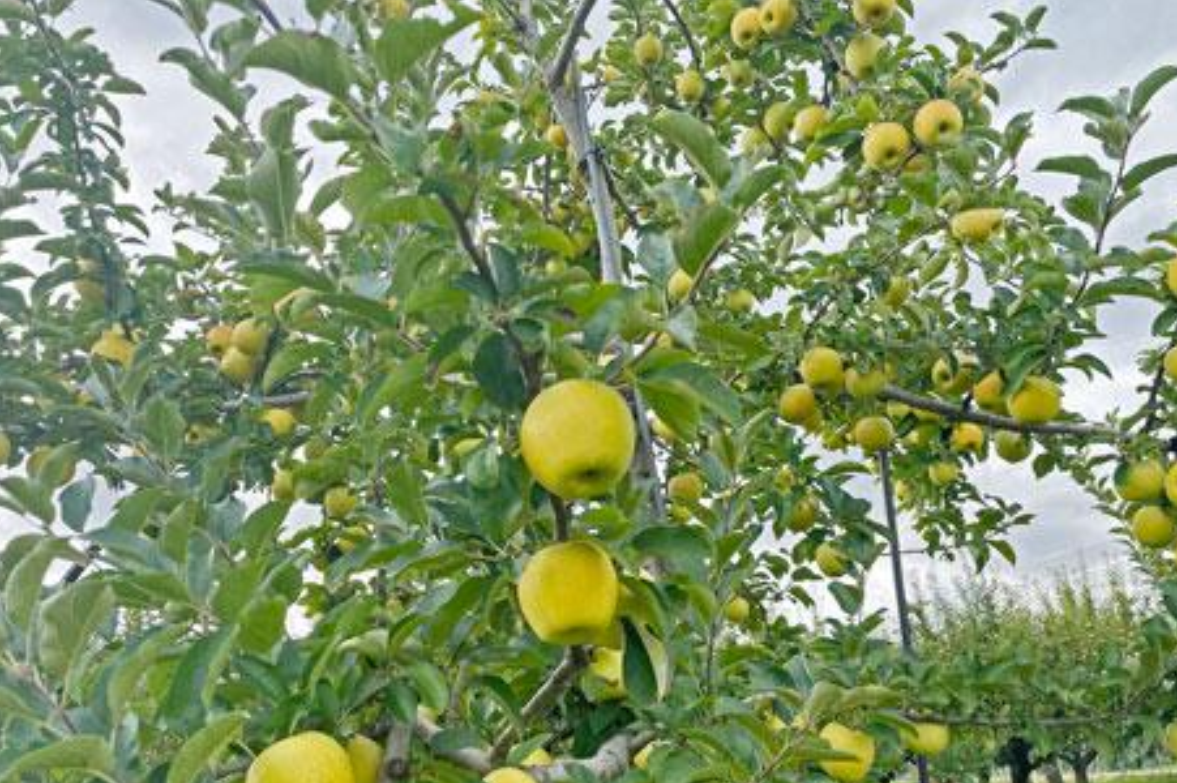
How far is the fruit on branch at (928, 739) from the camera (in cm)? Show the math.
Edge pixels: (901, 738), (949, 738)
True size ~ 10.4 cm
Size in pixels = 949 - 901 = 48 px
Focal length ~ 870 px
Depth = focal length * true size / size in pixels = 870 * 10.4 / 48 = 188.5 cm
